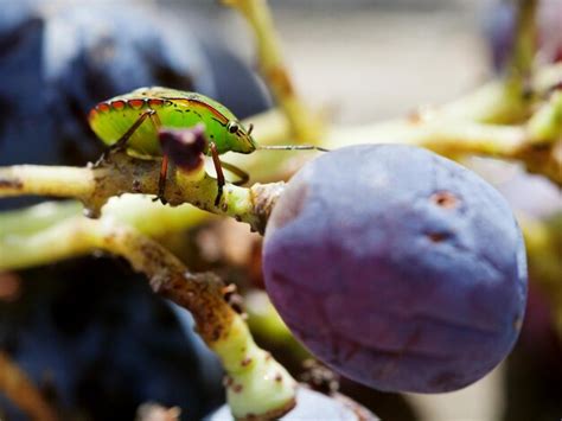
What is the distance between the camera and the large purple grape at 396,268 in m? 0.097 m
Ignore everything else; how wide is the insect at 173,113 in m? 0.008 m
How wide does the large purple grape at 396,268 measure in m? 0.016 m
depth of the insect at 173,113
Give it in m. 0.104 m
